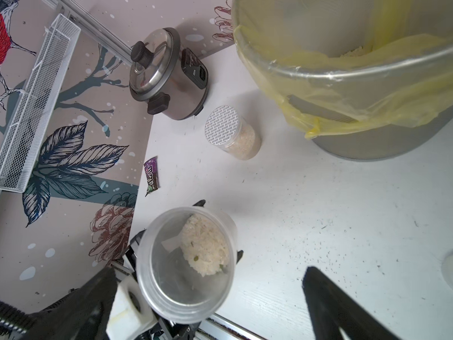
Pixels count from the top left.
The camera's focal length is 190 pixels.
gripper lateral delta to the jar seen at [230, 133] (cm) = right 3.9
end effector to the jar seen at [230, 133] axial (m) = 0.304
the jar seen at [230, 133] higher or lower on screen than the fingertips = higher
